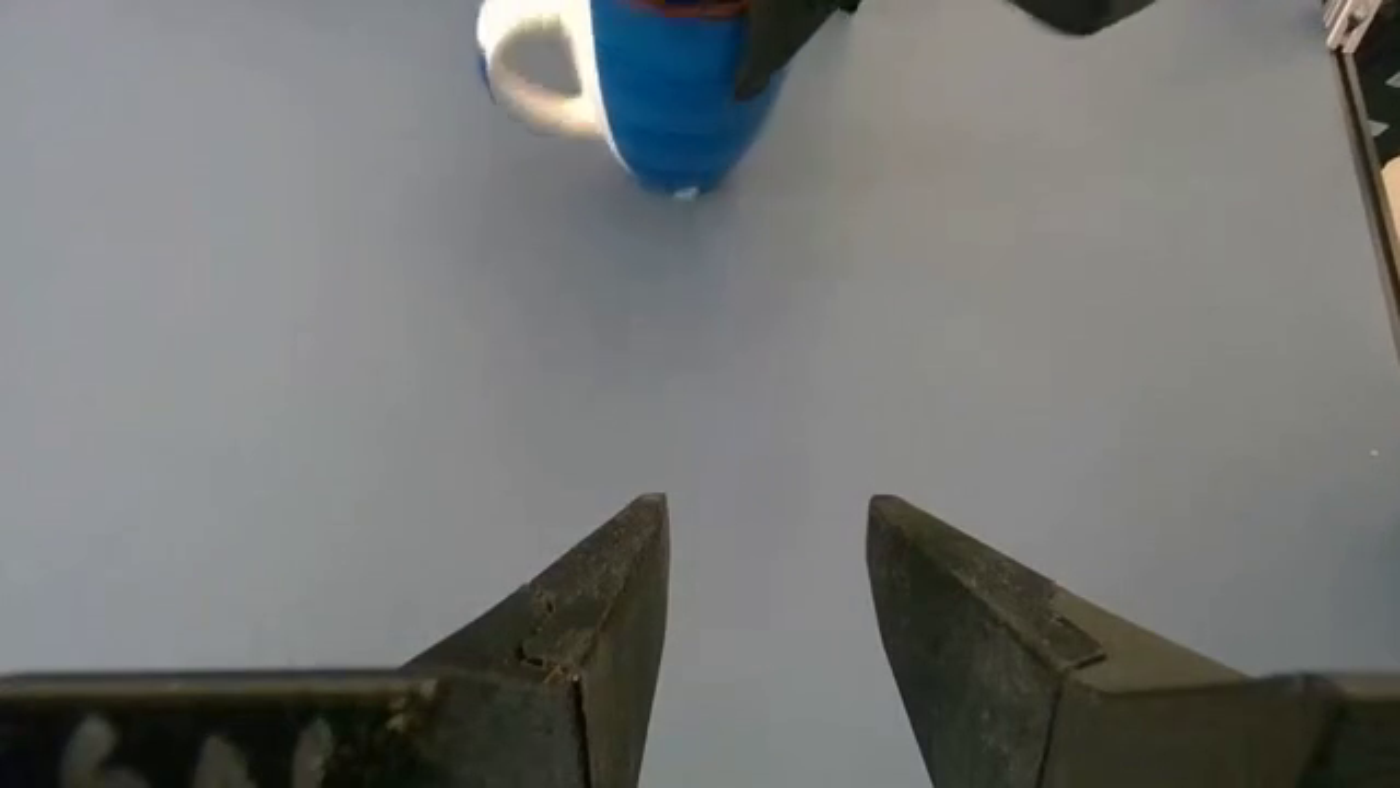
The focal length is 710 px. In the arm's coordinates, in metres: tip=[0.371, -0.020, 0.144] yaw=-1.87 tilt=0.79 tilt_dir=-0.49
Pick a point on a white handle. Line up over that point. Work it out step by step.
White handle: at (561, 112)
Where the gripper would land: (658, 629)
Error right in the image ≈ -0.048 m
Error up in the image ≈ 0.185 m
Image right, in the arm's axes = (cos(yaw), sin(yaw)) = (cos(-1.87), sin(-1.87)) = (-0.295, -0.956)
Image up, in the arm's axes = (-sin(yaw), cos(yaw)) = (0.956, -0.295)
Move = error right × image right + error up × image up = -0.048 × (-0.295, -0.956) + 0.185 × (0.956, -0.295) = (0.191, -0.009) m
Goal = tip + move = (0.371, -0.020) + (0.191, -0.009) = (0.562, -0.029) m
Length of the move = √(0.191² + (-0.009)²) = 0.191 m
Already lined up (within 0.02 m)? 0.191 ≥ 0.02, so no
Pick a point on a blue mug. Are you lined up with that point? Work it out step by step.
Blue mug: at (652, 47)
Where the gripper would land: (658, 629)
Error right in the image ≈ -0.018 m
Error up in the image ≈ 0.154 m
Image right, in the arm's axes = (cos(yaw), sin(yaw)) = (cos(-1.87), sin(-1.87)) = (-0.295, -0.956)
Image up, in the arm's axes = (-sin(yaw), cos(yaw)) = (0.956, -0.295)
Move = error right × image right + error up × image up = -0.018 × (-0.295, -0.956) + 0.154 × (0.956, -0.295) = (0.153, -0.028) m
Goal = tip + move = (0.371, -0.020) + (0.153, -0.028) = (0.524, -0.048) m
Length of the move = √(0.153² + (-0.028)²) = 0.156 m
Lined up (within 0.02 m)? 0.156 ≥ 0.02, so no
